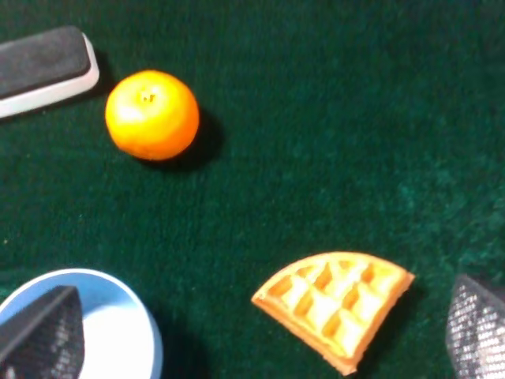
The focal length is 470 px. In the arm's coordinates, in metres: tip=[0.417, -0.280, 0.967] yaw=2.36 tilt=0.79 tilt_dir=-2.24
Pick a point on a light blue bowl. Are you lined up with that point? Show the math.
Light blue bowl: pixel (95, 276)
Where the gripper would land, going straight down: (296, 364)
Gap right in the image: about -0.133 m
Gap up in the image: about 0.056 m
Image right, in the arm's axes = (cos(yaw), sin(yaw)) = (cos(2.36), sin(2.36)) = (-0.710, 0.704)
Image up, in the arm's axes = (-sin(yaw), cos(yaw)) = (-0.704, -0.710)
Move = gap right * image right + gap up * image up = -0.133 * (-0.710, 0.704) + 0.056 * (-0.704, -0.710) = (0.055, -0.133) m
Target = tip + move = (0.417, -0.280) + (0.055, -0.133) = (0.472, -0.413) m
Length of the move = sqrt(0.055^2 + (-0.133)^2) = 0.144 m
Lined up (within 0.02 m)? 0.144 >= 0.02, so no
